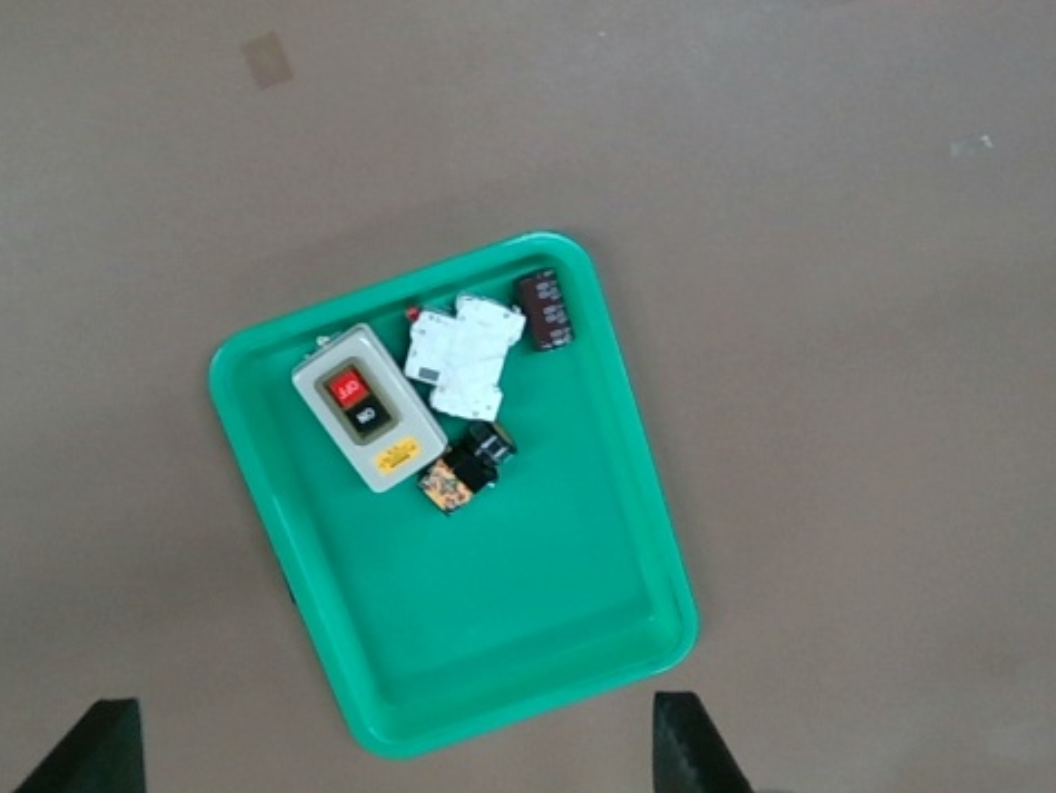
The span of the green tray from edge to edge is 25.8cm.
